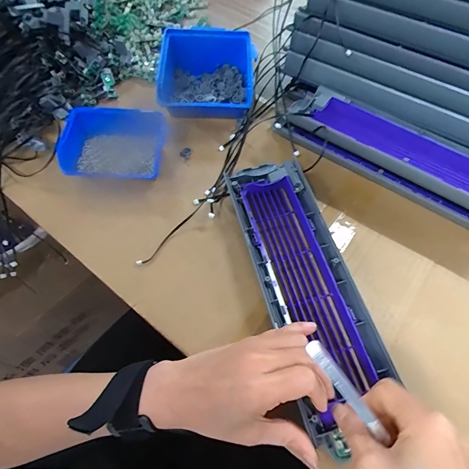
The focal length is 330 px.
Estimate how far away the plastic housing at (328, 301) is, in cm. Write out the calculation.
Endpoints: (254, 167), (350, 457)
Actual span ≈ 29.9 cm
Span in pixels = √((350 − 254)² + (457 − 167)²) = 305 px
Depth = focal length × actual span ÷ span in pixels = 330 × 29.9 ÷ 305 = 32.4 cm
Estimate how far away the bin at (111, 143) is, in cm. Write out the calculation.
Endpoints: (58, 139), (163, 144)
Actual span ≈ 12.1 cm
Span in pixels = √((163 − 58)² + (144 − 139)²) = 105 px
Depth = focal length × actual span ÷ span in pixels = 330 × 12.1 ÷ 105 = 38.0 cm
